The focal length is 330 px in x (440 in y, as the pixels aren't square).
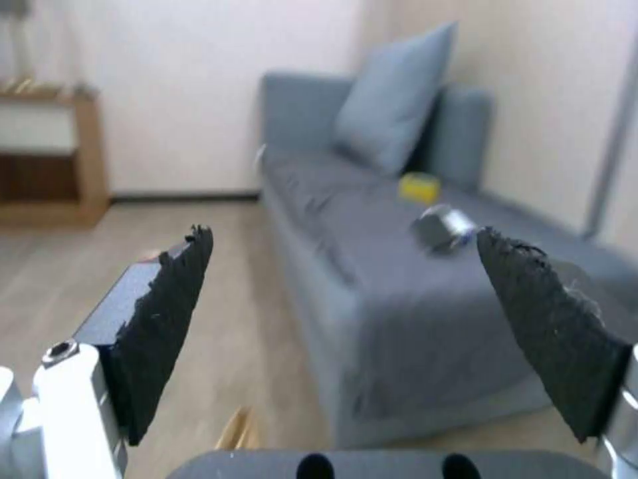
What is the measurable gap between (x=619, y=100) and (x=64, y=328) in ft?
5.254

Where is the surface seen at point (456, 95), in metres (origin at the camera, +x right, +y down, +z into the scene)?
(0.526, -0.414, 1.219)

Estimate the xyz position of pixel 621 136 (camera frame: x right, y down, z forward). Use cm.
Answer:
(78.3, -20.3, 82.8)

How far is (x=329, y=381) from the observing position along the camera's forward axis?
69.0 centimetres

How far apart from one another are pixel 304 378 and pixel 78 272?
3.026 ft

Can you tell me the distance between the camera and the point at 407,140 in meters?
1.274

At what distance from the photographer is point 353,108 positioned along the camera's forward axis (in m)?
1.586

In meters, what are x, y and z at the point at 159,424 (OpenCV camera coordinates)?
(-0.355, 0.309, 0.717)

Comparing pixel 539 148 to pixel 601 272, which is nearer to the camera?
pixel 601 272

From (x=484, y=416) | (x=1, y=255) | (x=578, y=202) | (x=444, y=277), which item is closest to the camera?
(x=444, y=277)

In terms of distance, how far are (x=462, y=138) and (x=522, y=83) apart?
22.8 centimetres

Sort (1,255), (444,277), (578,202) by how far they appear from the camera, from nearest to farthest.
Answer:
1. (444,277)
2. (578,202)
3. (1,255)

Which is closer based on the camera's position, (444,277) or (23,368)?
(444,277)

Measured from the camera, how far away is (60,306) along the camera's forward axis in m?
1.017

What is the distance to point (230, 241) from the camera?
1517 millimetres

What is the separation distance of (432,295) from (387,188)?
23.19 inches

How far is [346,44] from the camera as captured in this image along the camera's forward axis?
191.2 centimetres

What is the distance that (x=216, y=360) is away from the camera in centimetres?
89.6

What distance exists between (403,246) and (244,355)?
505mm

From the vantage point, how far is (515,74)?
1.133m

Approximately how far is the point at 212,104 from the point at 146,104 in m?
0.334

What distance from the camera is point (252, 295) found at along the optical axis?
1.174 meters
